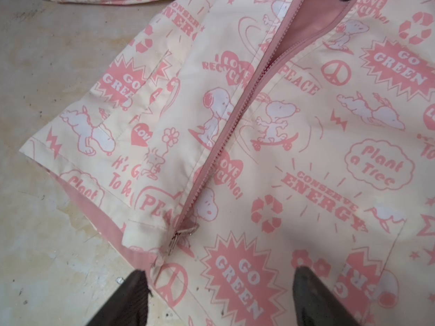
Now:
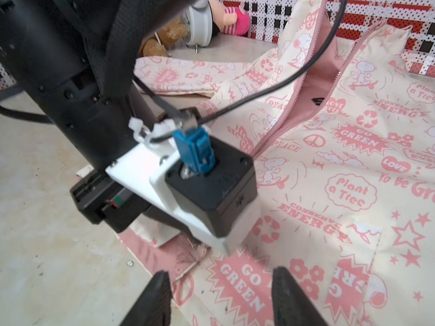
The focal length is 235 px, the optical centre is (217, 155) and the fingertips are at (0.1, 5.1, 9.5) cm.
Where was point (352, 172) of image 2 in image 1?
[385, 137]
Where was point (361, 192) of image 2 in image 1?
[392, 168]
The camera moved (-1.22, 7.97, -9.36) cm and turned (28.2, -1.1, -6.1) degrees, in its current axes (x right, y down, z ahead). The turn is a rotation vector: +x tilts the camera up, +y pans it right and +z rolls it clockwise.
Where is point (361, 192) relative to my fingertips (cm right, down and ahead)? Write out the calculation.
In image 1: (392, 168)
Lens distortion: small
With the camera's turn undone = (392, 168) rotated by (-28.2, 1.1, 6.1) degrees = (425, 325)
Disparity in y = 325 - 192 = 133 px
Pixels from centre = 325 - 155 = 170 px
Depth = (focal length * move down - pixels from centre * move ahead) / disparity = (235 * 7.97 - 170 * (-9.36)) / 133 = (1872.95 - (-1591.2)) / 133 = 3464.15 / 133 = 26.0 cm
Right of the camera ~ 15.9 cm
Down from the camera ~ 3.8 cm
From the fingertips = (right, down, depth) - fingertips = (15.9, 3.8, 26.0) - (0.1, 5.1, 9.5) = (15.8, -1.3, 16.5) cm
Would closing now pinch that exact spot? no
